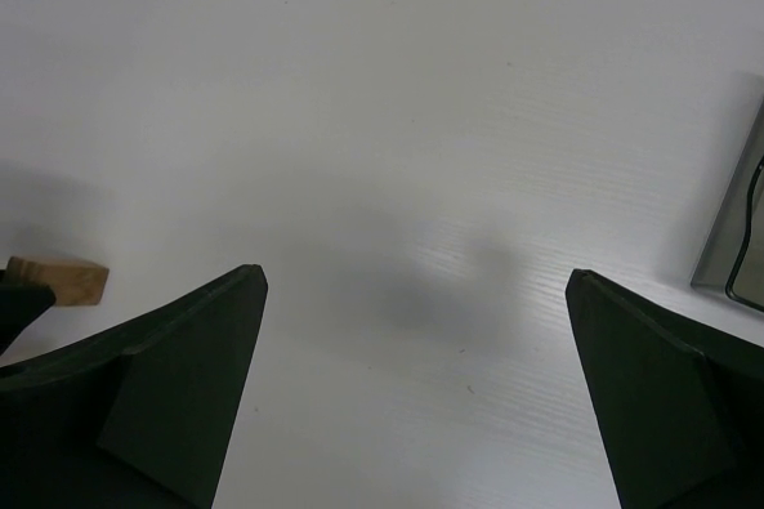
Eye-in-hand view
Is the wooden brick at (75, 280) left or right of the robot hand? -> Left.
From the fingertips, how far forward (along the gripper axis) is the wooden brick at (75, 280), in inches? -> ~4.8 in.
